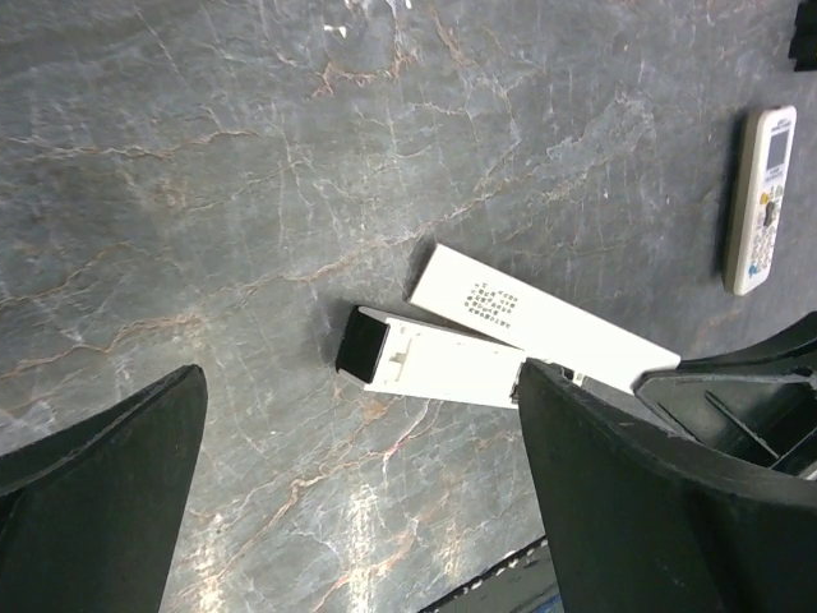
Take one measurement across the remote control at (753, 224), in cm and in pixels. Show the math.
Actual size ~ 13.0 cm
Opposite edges: (743, 294), (772, 109)
Size in the image = sqrt((772 - 743)**2 + (294 - 109)**2) = 187 px
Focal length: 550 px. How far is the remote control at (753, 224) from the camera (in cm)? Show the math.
Distance = focal length * actual size / size in the image = 550 * 13.0 / 187 = 38.2 cm
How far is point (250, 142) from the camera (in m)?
0.182
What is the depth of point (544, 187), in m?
0.276
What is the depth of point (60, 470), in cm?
8.1
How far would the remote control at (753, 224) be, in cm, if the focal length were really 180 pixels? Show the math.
Distance = focal length * actual size / size in the image = 180 * 13.0 / 187 = 12.5 cm
